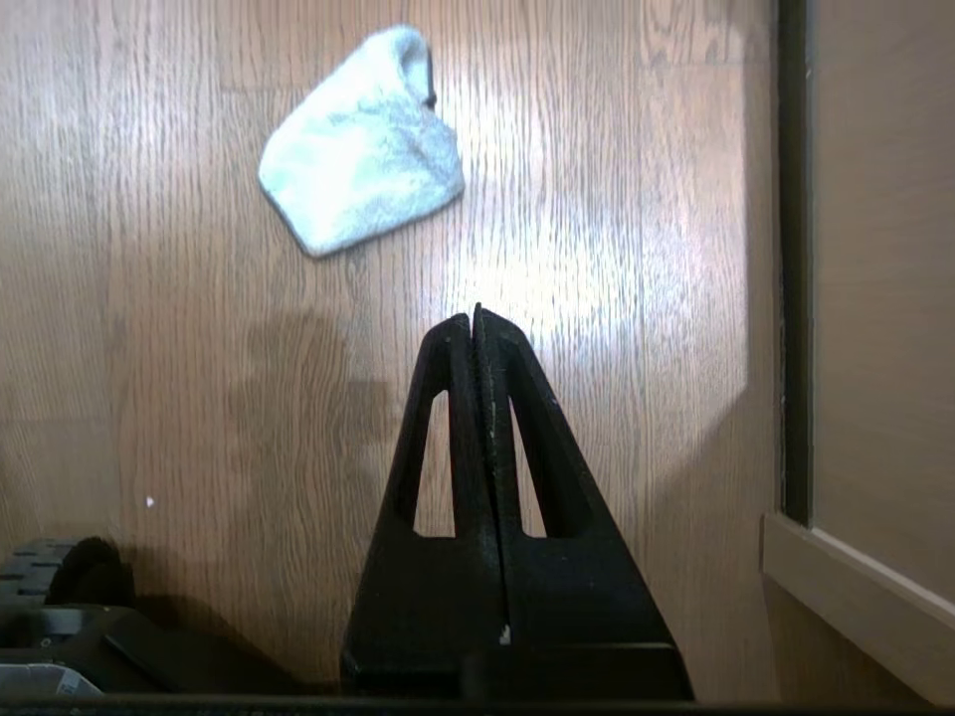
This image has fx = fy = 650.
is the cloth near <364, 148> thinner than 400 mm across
Yes
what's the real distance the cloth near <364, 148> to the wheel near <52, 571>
Roughly 419 mm in a straight line.
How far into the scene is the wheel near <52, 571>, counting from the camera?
It's 500 mm away.
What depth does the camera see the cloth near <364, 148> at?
Looks like 531 mm.
